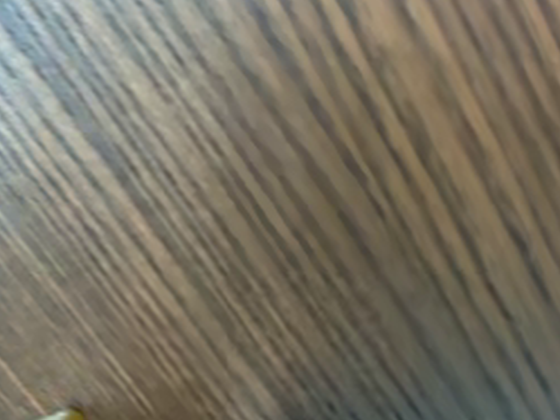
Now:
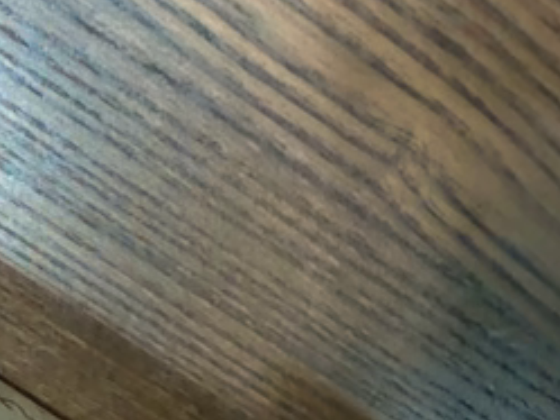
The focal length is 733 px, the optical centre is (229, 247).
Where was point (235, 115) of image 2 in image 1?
out of view
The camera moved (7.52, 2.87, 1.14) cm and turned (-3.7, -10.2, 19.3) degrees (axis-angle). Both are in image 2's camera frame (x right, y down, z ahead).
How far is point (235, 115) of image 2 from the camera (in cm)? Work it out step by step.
Match in image 1: out of view, so can't triangulate
Depth: about 8.8 cm
